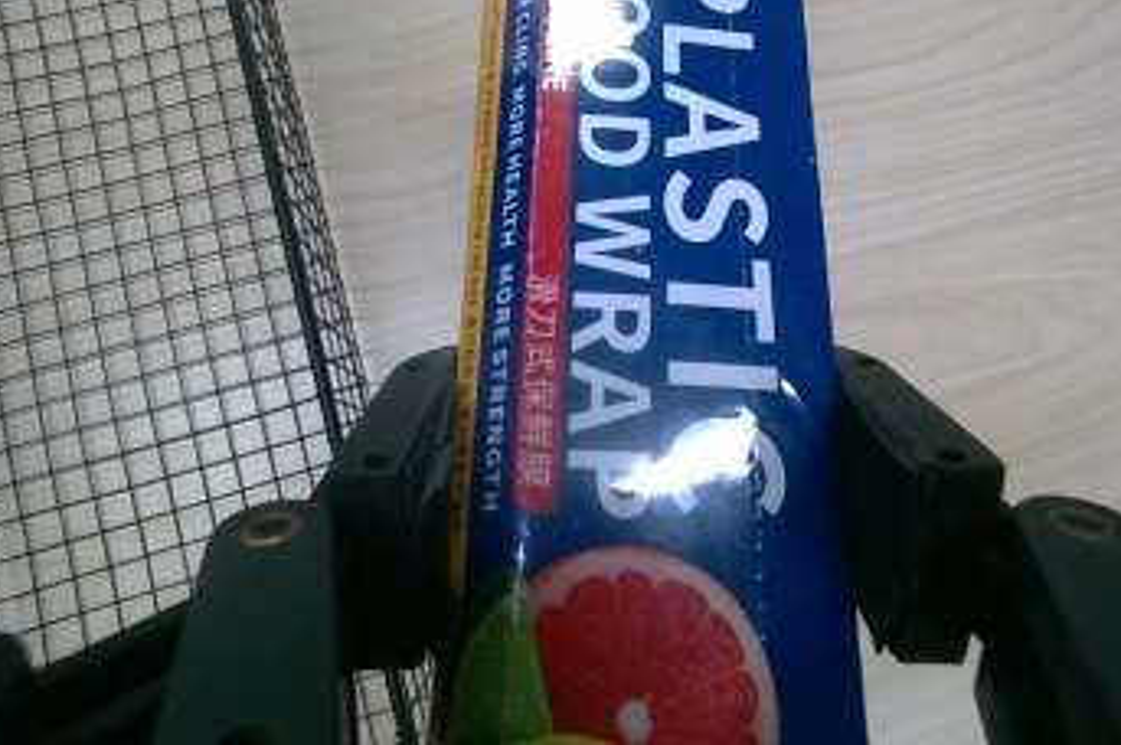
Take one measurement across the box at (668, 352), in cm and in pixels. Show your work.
Physical size ≈ 4.5 cm
Opposite edges: (462, 352), (831, 352)
Size in pixels = 831 − 462 = 369 px
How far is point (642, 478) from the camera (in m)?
0.08
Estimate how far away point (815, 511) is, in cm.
8.0
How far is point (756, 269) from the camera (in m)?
0.09
